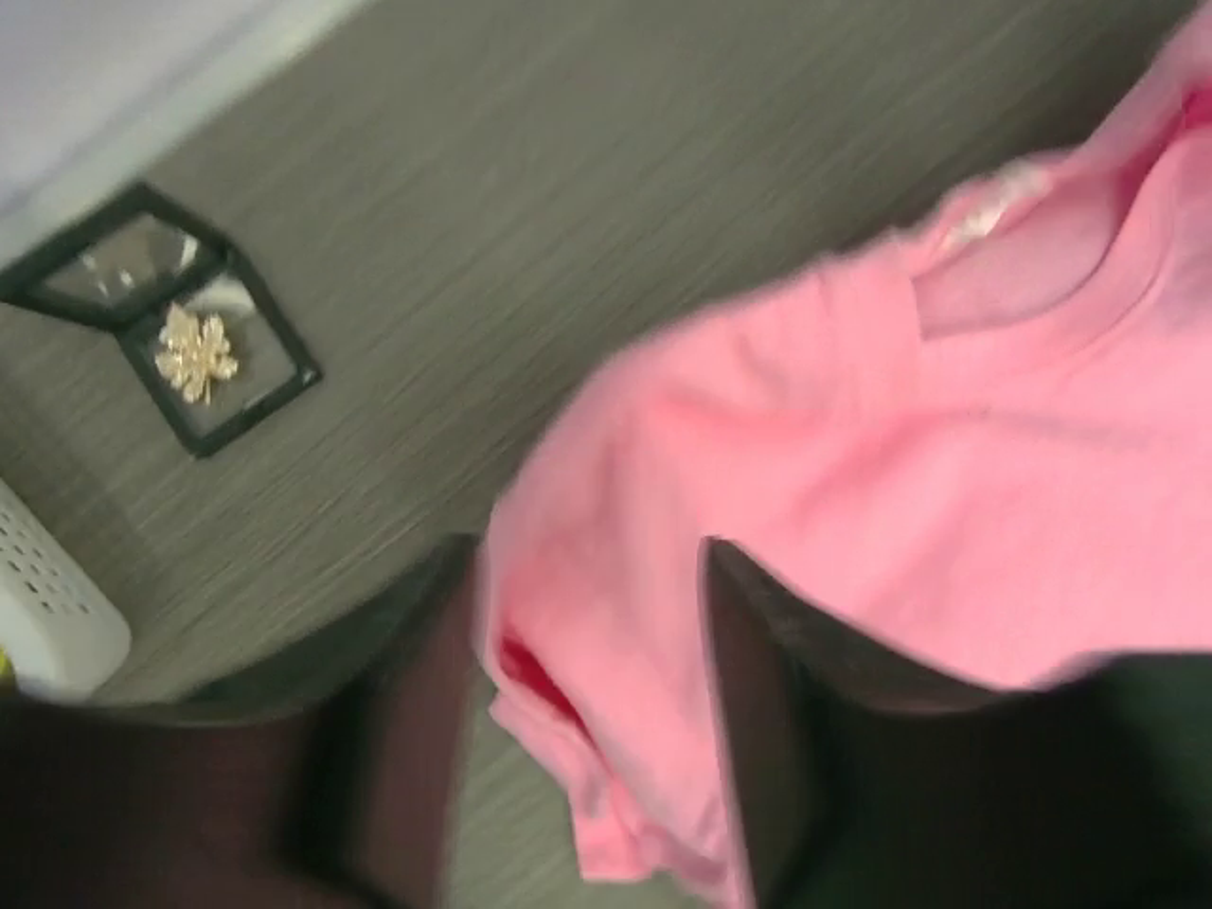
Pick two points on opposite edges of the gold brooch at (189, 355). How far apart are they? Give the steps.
Actual span ≈ 3.8 cm
Edge pixels: (165, 379), (223, 322)
Span in pixels = √((223 − 165)² + (379 − 322)²) = 81 px
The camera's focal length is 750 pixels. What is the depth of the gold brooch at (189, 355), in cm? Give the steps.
Distance = focal length × actual span ÷ span in pixels = 750 × 3.8 ÷ 81 = 35.2 cm
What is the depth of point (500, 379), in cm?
34.3
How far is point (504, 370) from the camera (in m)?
0.34
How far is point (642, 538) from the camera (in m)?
0.27
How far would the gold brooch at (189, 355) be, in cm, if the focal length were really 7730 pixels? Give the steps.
Distance = focal length × actual span ÷ span in pixels = 7730 × 3.8 ÷ 81 = 362.6 cm
